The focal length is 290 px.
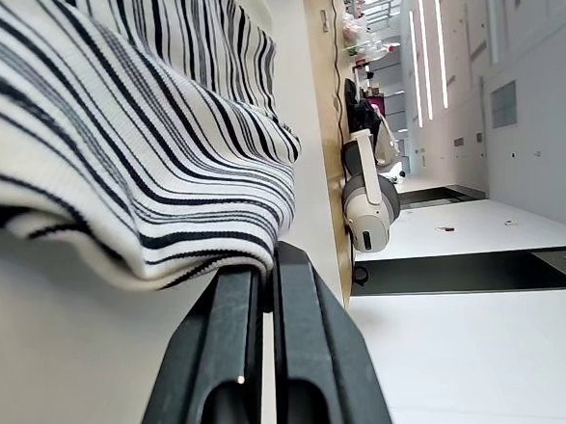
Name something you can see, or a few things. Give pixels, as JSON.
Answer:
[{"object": "sleeve hem", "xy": [148, 243]}]

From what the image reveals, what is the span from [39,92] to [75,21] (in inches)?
1.10

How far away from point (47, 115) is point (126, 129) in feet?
0.072

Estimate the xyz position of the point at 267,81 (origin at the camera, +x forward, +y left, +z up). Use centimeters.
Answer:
(21.4, 1.1, 9.2)

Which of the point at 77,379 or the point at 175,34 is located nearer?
the point at 77,379

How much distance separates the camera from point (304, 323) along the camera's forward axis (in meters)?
0.061

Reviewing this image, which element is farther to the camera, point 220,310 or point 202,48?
point 202,48

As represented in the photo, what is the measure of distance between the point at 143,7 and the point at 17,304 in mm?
112

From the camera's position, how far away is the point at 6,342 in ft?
0.209

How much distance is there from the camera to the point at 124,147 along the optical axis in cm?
8.7

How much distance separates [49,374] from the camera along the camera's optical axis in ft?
0.232

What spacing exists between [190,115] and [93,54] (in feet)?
0.118

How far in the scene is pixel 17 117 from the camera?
0.064 m

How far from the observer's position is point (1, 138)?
6.1cm

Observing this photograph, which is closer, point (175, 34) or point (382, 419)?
point (382, 419)

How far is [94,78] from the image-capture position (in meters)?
0.086

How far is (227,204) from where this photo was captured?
97 millimetres

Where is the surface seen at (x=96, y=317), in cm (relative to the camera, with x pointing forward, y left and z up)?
(7.9, 5.3, -3.0)
